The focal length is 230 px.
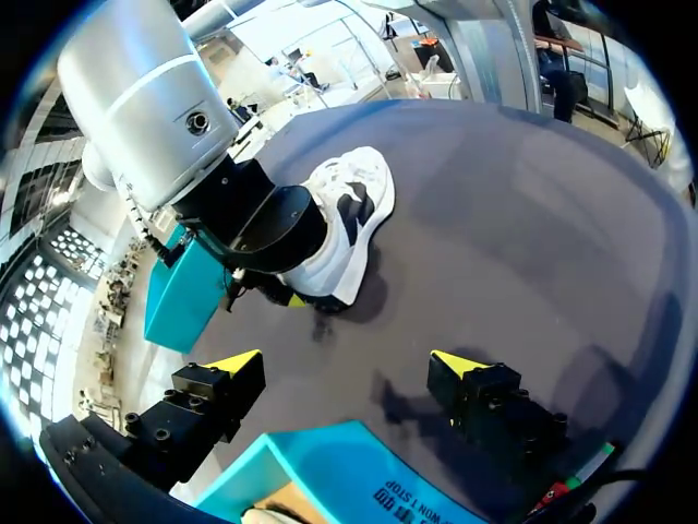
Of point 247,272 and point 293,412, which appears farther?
point 293,412

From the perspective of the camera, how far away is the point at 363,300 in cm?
30.4

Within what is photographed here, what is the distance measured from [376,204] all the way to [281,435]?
0.305 metres

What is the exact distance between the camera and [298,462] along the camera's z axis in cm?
11.4

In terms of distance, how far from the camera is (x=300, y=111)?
3.131 m

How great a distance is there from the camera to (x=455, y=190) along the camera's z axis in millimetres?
309

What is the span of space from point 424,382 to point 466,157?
351 mm

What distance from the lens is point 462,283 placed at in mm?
247

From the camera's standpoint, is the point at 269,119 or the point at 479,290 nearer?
the point at 479,290

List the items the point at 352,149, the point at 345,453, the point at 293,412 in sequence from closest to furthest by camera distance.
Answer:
the point at 345,453 < the point at 293,412 < the point at 352,149

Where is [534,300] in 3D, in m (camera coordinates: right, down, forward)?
(0.207, 0.037, 0.190)

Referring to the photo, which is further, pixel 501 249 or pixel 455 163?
pixel 455 163

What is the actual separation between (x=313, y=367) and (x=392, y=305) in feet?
0.446

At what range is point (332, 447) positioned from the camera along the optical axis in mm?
154

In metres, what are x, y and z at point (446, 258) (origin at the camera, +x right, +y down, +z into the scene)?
(0.125, -0.012, 0.272)

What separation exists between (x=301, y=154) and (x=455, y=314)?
0.635m

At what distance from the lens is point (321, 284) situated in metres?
0.278

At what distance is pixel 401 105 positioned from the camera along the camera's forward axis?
512mm

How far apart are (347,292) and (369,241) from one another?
3.56 inches

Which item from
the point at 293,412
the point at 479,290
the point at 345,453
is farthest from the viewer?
the point at 293,412

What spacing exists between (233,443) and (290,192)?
0.424 meters

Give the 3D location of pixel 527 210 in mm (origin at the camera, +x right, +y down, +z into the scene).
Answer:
(244, -77, 235)

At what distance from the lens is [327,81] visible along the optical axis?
3.119m
